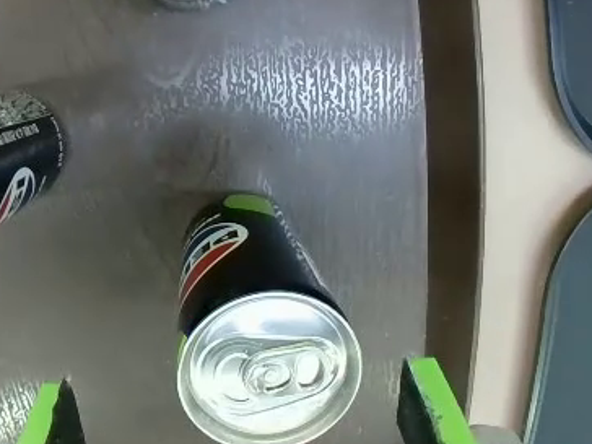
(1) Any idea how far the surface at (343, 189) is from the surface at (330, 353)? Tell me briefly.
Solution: distance from the surface at (343, 189) to the surface at (330, 353) is roughly 4.9 in
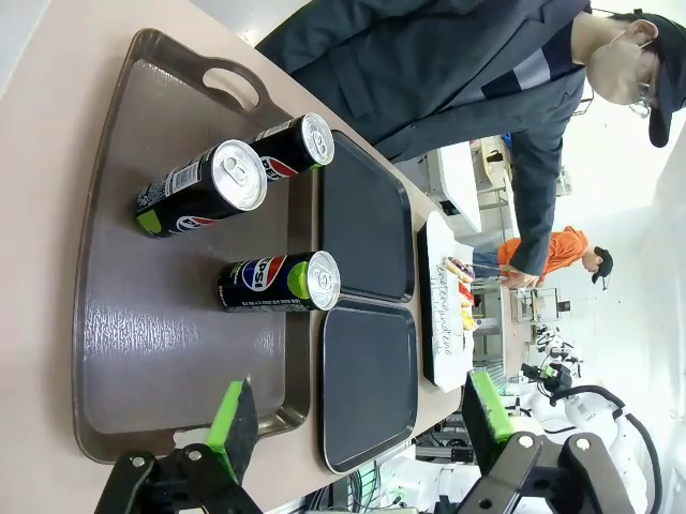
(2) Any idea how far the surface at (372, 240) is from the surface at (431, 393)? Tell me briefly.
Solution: distance from the surface at (372, 240) to the surface at (431, 393) is roughly 16.4 in
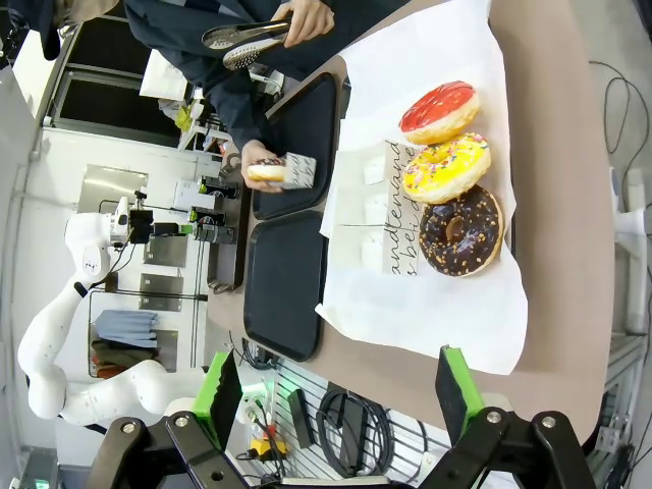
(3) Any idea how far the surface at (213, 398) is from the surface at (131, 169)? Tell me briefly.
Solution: distance from the surface at (213, 398) to the surface at (131, 169) is roughly 147.9 in
